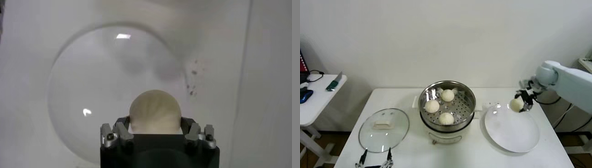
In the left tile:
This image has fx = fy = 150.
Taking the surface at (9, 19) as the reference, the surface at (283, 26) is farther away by 13.7 cm.
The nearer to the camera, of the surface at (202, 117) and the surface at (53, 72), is the surface at (53, 72).
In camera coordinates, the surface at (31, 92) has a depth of 32.3 cm.
